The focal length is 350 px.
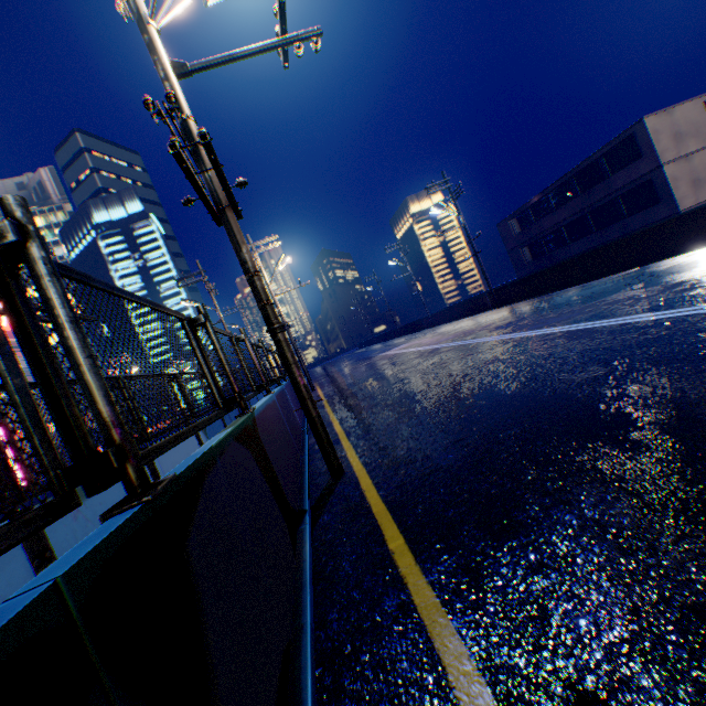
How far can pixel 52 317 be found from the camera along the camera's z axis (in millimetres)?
1379

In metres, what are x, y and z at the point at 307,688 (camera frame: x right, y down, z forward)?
(-0.23, 1.72, 1.80)

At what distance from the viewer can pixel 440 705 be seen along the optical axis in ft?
5.06

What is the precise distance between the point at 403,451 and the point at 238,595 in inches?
129

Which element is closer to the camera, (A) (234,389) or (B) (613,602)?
(B) (613,602)

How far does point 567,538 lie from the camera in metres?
2.15

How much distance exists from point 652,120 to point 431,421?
27.1 meters

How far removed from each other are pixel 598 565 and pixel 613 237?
30.8 metres

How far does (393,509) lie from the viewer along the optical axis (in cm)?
338

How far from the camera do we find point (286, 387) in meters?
9.70

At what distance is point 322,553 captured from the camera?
3.13 meters

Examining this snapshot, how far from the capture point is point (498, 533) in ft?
8.04

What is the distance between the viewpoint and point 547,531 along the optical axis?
2.28 meters

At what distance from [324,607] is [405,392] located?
6.57 metres

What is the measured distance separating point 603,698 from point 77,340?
244 cm

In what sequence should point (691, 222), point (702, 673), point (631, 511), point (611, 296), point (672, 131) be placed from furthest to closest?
1. point (672, 131)
2. point (691, 222)
3. point (611, 296)
4. point (631, 511)
5. point (702, 673)

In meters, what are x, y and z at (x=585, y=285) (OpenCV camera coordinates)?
(10.36, -3.03, 15.75)

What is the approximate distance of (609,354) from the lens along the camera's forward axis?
203 inches

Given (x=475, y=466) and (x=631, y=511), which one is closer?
(x=631, y=511)

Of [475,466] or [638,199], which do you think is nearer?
[475,466]

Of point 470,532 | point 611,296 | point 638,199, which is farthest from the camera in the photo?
point 638,199

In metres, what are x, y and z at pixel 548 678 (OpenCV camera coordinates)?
(0.81, 1.36, 1.47)

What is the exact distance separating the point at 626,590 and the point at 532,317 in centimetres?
1233
